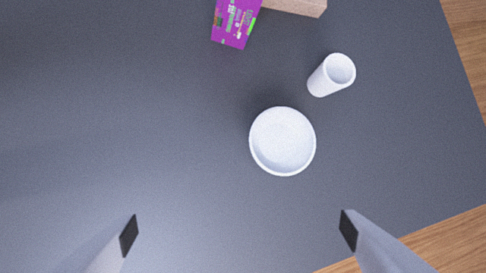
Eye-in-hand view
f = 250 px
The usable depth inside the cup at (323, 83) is 2.1 in.
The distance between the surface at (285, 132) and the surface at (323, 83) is 3.4 in.
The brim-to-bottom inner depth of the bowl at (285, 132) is 0.9 in.
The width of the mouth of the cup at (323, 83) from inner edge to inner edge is 1.6 in.
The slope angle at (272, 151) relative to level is 0°.
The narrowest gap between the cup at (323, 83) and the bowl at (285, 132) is 2.0 in.
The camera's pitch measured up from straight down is 14°.
